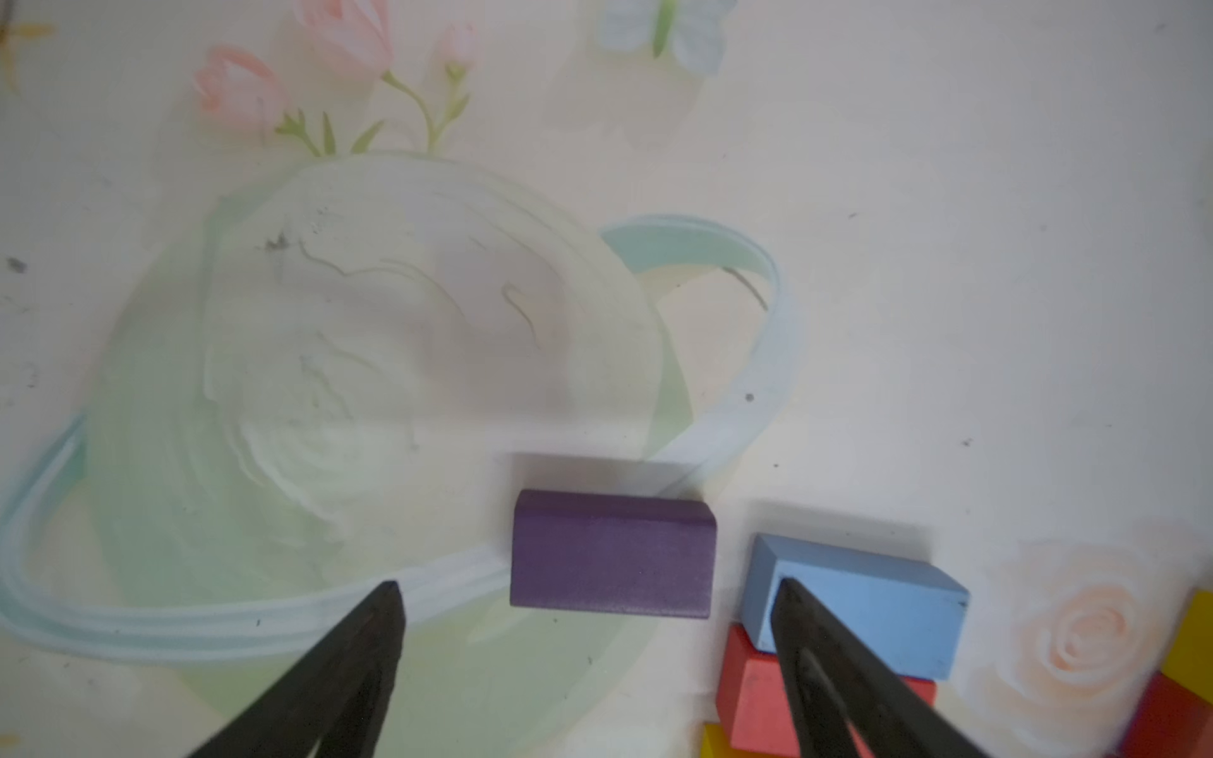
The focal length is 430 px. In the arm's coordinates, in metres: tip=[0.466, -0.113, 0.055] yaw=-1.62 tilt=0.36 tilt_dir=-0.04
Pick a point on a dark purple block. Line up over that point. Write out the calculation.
Dark purple block: pixel (613, 554)
Going straight down, the gripper lands at: (594, 535)
Error right in the picture ≈ 0.005 m
Error up in the picture ≈ -0.006 m
Picture right, in the arm's axes = (cos(yaw), sin(yaw)) = (cos(-1.62), sin(-1.62)) = (-0.049, -0.999)
Picture up, in the arm's axes = (-sin(yaw), cos(yaw)) = (0.999, -0.049)
Move = error right × picture right + error up × picture up = 0.005 × (-0.049, -0.999) + (-0.006) × (0.999, -0.049) = (-0.006, -0.005) m
Target = tip + move = (0.466, -0.113) + (-0.006, -0.005) = (0.460, -0.118) m
Length of the move = √((-0.006)² + (-0.005)²) = 0.008 m
Lined up before moving (within 0.02 m)? 0.008 < 0.02, so yes
